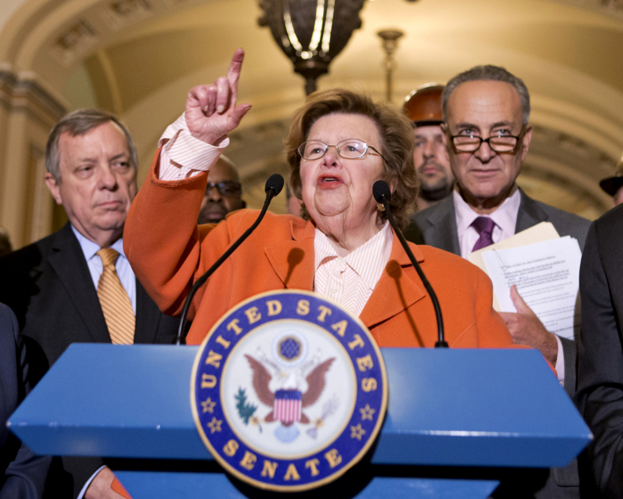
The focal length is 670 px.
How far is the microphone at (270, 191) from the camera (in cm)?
130.2
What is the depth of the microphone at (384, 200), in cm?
135.4
